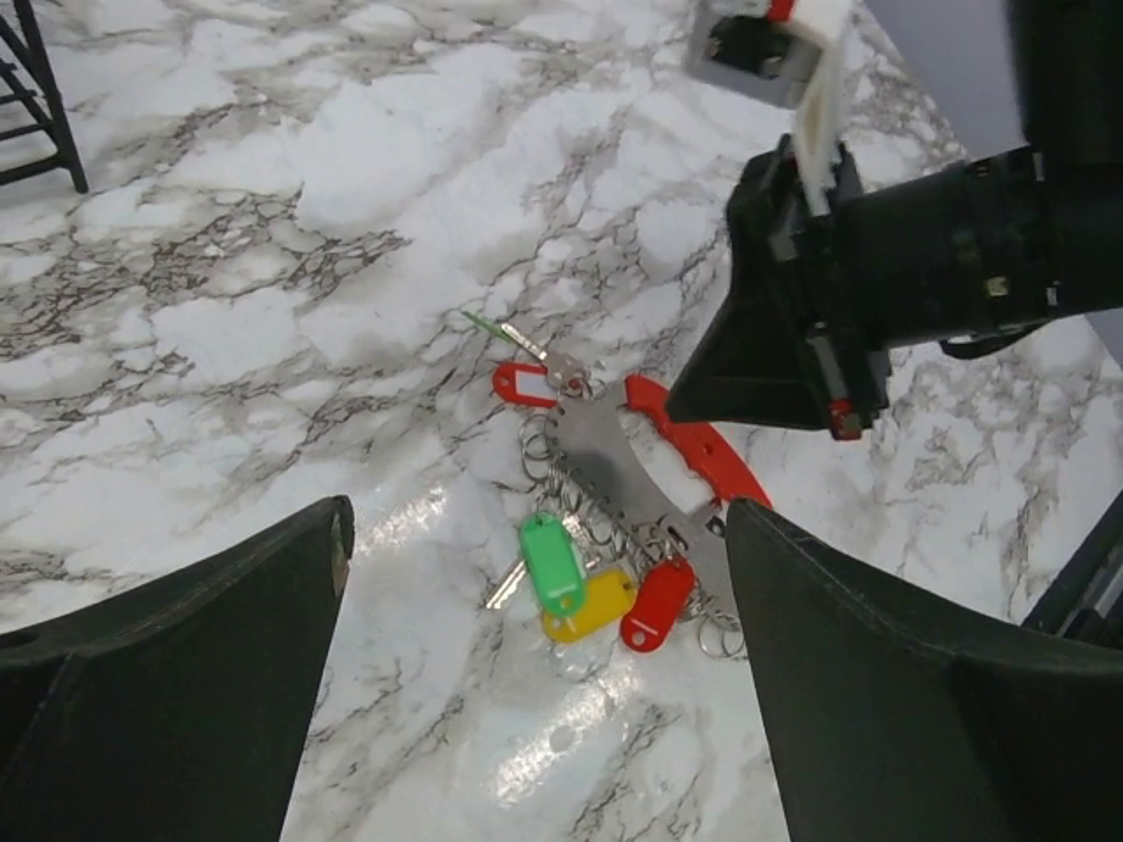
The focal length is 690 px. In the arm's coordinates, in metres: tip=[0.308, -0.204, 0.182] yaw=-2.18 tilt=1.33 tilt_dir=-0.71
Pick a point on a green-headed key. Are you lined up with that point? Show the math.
Green-headed key: at (551, 562)
Going straight down, the gripper lands at: (392, 626)
Gap right in the image ≈ 0.068 m
Gap up in the image ≈ 0.032 m
Image right, in the arm's axes = (cos(yaw), sin(yaw)) = (cos(-2.18), sin(-2.18)) = (-0.572, -0.820)
Image up, in the arm's axes = (-sin(yaw), cos(yaw)) = (0.820, -0.572)
Move = gap right × image right + gap up × image up = 0.068 × (-0.572, -0.820) + 0.032 × (0.820, -0.572) = (-0.013, -0.074) m
New position = tip + move = (0.308, -0.204) + (-0.013, -0.074) = (0.295, -0.278) m
Length of the move = √((-0.013)² + (-0.074)²) = 0.075 m
Lined up (within 0.02 m)? 0.075 ≥ 0.02, so no
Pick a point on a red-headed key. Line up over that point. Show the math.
Red-headed key: at (664, 592)
Going straight down, the gripper lands at: (392, 626)
Gap right in the image ≈ 0.125 m
Gap up in the image ≈ 0.022 m
Image right, in the arm's axes = (cos(yaw), sin(yaw)) = (cos(-2.18), sin(-2.18)) = (-0.572, -0.820)
Image up, in the arm's axes = (-sin(yaw), cos(yaw)) = (0.820, -0.572)
Move = gap right × image right + gap up × image up = 0.125 × (-0.572, -0.820) + 0.022 × (0.820, -0.572) = (-0.053, -0.115) m
New position = tip + move = (0.308, -0.204) + (-0.053, -0.115) = (0.255, -0.319) m
Length of the move = √((-0.053)² + (-0.115)²) = 0.127 m
Lined up to begin with (within 0.02 m)? 0.127 ≥ 0.02, so no
